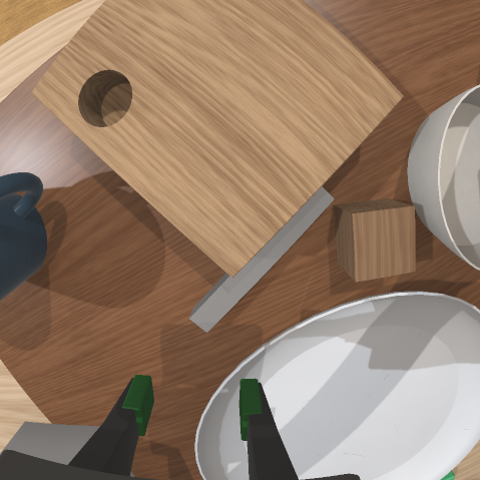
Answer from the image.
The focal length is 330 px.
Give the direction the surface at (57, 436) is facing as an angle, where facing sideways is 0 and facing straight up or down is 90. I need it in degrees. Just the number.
0
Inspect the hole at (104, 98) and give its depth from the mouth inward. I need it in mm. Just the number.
26
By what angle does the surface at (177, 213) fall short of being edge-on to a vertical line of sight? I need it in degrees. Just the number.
90
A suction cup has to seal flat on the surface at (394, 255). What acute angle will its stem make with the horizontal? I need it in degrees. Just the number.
90
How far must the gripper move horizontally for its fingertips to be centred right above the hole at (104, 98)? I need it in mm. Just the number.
123
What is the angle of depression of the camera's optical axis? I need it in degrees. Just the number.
77
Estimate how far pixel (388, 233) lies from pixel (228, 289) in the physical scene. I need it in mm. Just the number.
91
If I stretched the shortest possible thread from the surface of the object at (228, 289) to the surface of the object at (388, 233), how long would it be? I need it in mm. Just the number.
6
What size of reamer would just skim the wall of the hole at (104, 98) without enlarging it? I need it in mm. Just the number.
26
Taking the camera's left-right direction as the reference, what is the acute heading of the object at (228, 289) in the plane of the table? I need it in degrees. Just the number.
48
